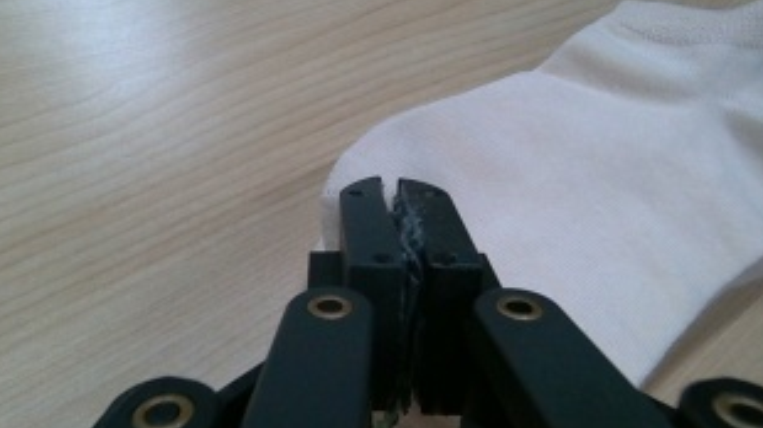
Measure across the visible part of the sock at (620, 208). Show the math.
True size: about 8.3 cm
Endpoints: (526, 75), (695, 313)
Size in the image = sqrt((695 - 526)^2 + (313 - 75)^2) = 292 px
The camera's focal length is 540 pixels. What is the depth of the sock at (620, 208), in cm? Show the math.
Distance = focal length * true size / size in the image = 540 * 8.3 / 292 = 15.3 cm
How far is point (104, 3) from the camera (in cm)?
22.1
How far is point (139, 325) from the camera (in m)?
0.141
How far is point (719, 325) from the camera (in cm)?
16.4
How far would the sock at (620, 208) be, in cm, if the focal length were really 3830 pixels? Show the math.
Distance = focal length * true size / size in the image = 3830 * 8.3 / 292 = 108.9 cm
